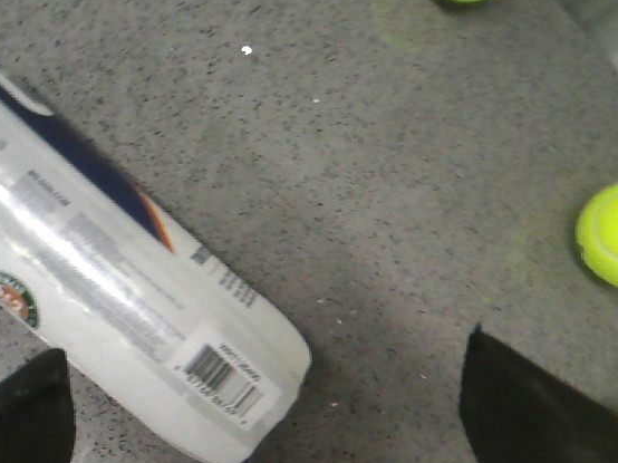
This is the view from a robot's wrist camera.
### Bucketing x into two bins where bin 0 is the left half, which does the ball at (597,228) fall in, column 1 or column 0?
column 1

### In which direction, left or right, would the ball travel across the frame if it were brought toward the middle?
left

